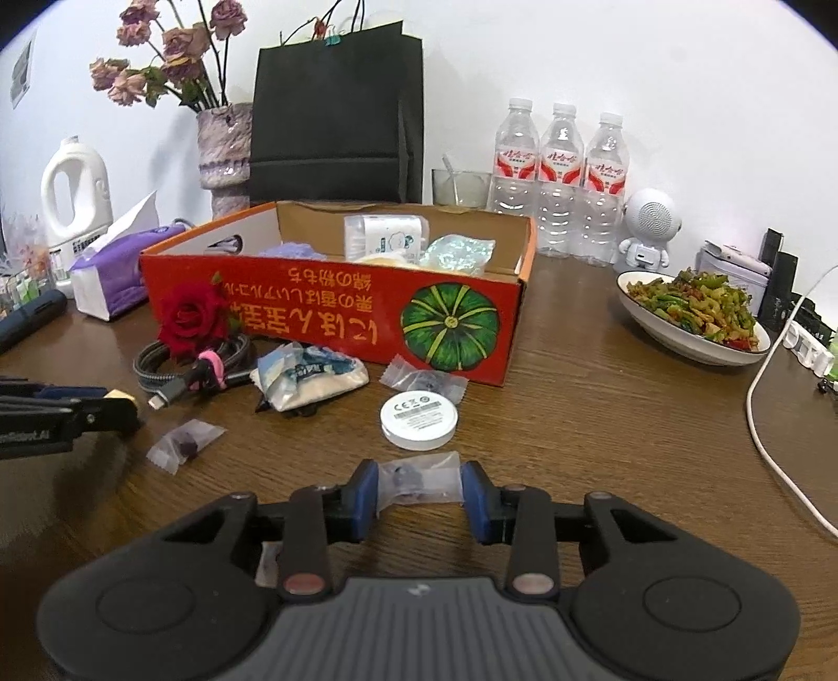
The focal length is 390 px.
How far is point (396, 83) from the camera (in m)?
0.393
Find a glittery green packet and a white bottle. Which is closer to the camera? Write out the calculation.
Glittery green packet: pixel (458, 254), depth ≈ 32.8 cm
White bottle: pixel (516, 140), depth ≈ 45.2 cm
Comparison: 32.8 < 45.2
Closer: glittery green packet
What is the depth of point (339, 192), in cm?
50.1
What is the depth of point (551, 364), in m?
0.272
